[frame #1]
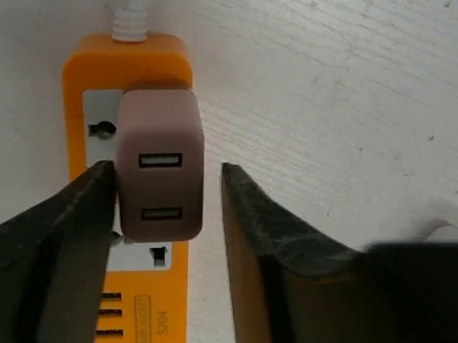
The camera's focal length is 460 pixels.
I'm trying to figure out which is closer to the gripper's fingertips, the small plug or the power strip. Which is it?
the small plug
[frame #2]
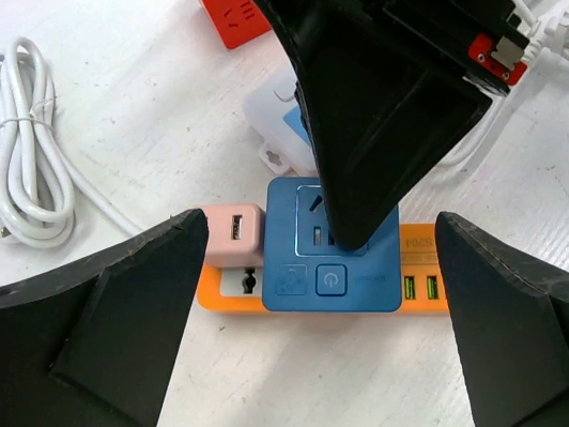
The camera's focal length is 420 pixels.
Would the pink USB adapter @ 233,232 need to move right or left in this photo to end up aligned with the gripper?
right
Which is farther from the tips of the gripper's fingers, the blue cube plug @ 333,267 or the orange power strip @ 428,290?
the orange power strip
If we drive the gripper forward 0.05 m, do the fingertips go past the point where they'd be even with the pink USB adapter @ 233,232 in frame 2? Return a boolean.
true
